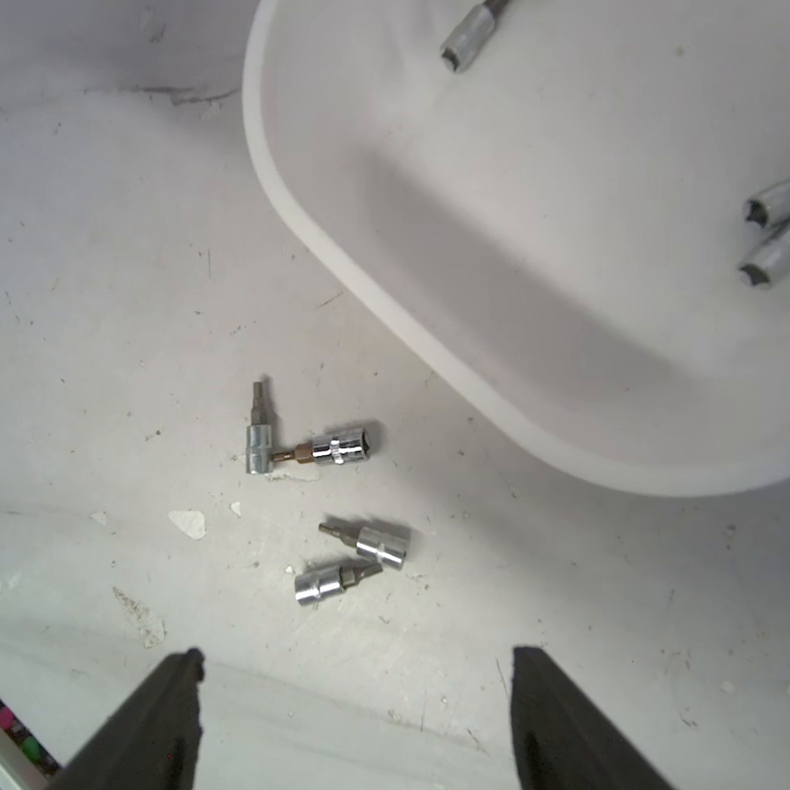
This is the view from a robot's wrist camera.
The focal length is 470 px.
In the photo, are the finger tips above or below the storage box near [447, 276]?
Below.
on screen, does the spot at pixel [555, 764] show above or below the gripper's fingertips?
Below.
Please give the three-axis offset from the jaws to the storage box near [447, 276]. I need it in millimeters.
Right: 34mm, up: 52mm and forward: 111mm.
